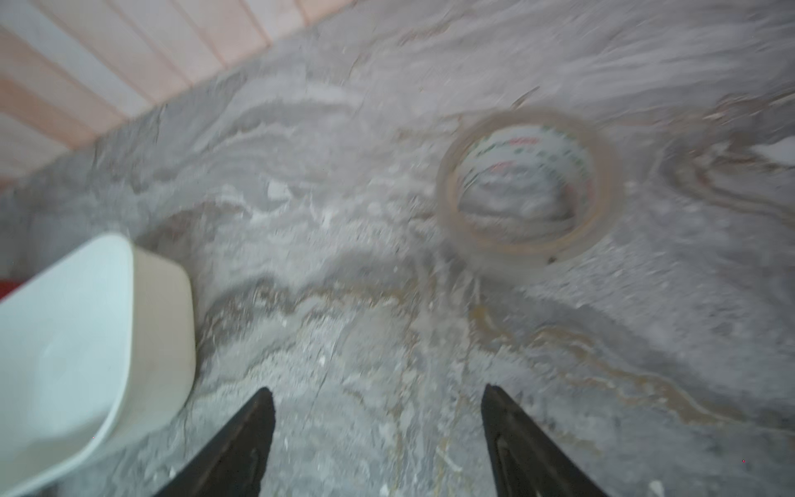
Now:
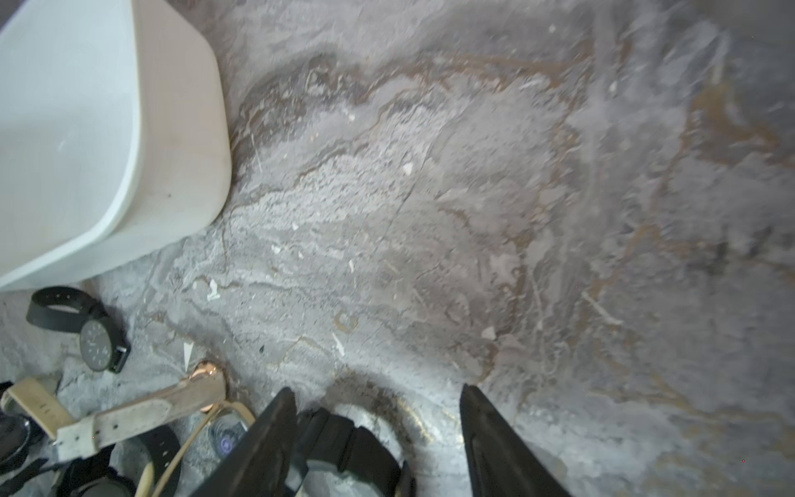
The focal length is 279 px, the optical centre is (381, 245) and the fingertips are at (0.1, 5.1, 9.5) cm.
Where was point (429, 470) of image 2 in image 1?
out of view
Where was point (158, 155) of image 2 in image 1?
[139, 383]
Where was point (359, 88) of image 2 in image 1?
[288, 303]
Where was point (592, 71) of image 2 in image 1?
[419, 295]
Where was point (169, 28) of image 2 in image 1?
[157, 279]
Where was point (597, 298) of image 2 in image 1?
[445, 452]
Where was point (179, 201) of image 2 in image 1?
[150, 410]
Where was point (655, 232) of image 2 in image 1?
[467, 400]
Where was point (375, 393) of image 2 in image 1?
out of view
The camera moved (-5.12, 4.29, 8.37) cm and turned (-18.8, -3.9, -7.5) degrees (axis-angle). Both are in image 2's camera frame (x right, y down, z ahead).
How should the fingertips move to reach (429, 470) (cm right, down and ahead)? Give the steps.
Same point in image 1: out of view, so can't triangulate
Depth ≈ 13.9 cm
Right of the camera ≈ 2.4 cm
Down from the camera ≈ 10.5 cm
From the fingertips = (right, down, depth) - fingertips = (2.4, 10.5, 13.9) - (0.1, 5.1, 9.5) = (2.3, 5.4, 4.4) cm
If I closed now, would that point be between the fingertips? no
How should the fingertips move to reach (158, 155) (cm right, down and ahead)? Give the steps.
Same point in image 1: (139, 383)
Lens distortion: small, but non-square pixels can throw off triangulation
Depth ≈ 14.1 cm
Right of the camera ≈ -11.3 cm
Down from the camera ≈ -4.2 cm
From the fingertips = (right, down, depth) - fingertips = (-11.3, -4.2, 14.1) - (0.1, 5.1, 9.5) = (-11.4, -9.3, 4.6) cm
If I closed now, would that point be between the fingertips? no
